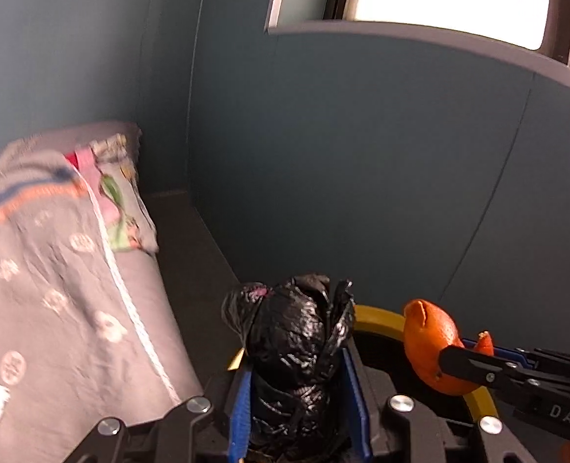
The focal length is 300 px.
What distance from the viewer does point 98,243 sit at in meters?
0.420

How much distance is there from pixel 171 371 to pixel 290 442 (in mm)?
259

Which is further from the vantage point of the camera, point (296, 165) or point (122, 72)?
point (122, 72)

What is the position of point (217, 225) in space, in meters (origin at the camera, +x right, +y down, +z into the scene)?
(-0.285, -0.030, 1.256)

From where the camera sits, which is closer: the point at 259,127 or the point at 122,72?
the point at 259,127

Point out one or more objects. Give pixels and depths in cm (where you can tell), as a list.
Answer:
- grey patterned cover (28, 309)
- crumpled black plastic bag (293, 356): 9.6 cm
- peel (427, 340): 17.0 cm

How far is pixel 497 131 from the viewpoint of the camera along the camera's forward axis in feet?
0.918

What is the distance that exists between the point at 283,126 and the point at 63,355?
634 millimetres

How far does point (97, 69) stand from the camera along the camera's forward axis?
1.095 m

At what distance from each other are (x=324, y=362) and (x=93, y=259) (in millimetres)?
418

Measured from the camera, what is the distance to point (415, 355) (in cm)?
17.5

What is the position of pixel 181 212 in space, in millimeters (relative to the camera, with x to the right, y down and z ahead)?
(-530, -105, 1487)

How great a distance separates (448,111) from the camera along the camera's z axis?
33.3cm

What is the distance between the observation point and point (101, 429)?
56 mm

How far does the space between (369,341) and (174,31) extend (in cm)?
156.5

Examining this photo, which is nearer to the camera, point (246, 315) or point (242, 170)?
point (246, 315)

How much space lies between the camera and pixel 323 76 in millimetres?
538

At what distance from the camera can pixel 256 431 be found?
93 mm
